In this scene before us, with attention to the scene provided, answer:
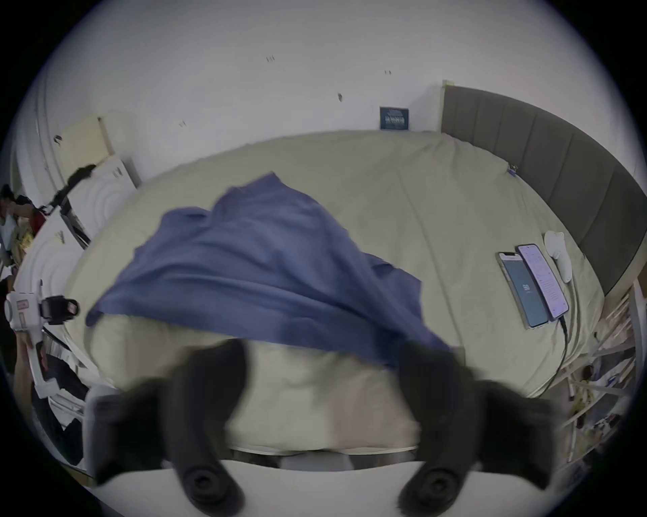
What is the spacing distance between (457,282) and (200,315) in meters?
0.35

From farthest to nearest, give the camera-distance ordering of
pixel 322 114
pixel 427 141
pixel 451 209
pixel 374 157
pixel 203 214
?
pixel 322 114 > pixel 427 141 > pixel 374 157 > pixel 203 214 > pixel 451 209

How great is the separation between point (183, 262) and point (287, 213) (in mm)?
204

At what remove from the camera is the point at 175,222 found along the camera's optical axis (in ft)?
1.25

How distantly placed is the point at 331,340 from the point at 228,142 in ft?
4.03

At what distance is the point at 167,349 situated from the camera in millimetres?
187

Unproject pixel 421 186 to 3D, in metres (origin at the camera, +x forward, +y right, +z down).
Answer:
(0.376, 0.219, -0.162)

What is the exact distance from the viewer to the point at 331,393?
0.16 m

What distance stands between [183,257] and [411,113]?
49.40 inches

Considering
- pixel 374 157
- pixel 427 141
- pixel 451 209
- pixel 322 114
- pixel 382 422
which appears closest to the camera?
pixel 382 422

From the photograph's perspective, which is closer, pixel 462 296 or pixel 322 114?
pixel 462 296

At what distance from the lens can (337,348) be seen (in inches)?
7.08

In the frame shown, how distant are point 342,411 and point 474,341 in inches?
6.73

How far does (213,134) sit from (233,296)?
3.848ft

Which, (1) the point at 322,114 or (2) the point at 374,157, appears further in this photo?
(1) the point at 322,114

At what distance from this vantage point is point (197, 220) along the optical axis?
36.2 cm

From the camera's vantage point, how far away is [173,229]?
0.36 metres

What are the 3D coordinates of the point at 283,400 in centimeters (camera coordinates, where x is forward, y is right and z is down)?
(15.6, -4.0, 14.3)

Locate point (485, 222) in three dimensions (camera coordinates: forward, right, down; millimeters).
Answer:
(289, 322, -73)

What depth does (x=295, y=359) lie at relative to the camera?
0.608ft

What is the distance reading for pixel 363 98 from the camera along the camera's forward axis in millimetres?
788

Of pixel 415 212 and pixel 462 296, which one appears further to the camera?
pixel 415 212

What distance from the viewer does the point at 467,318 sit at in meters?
0.19
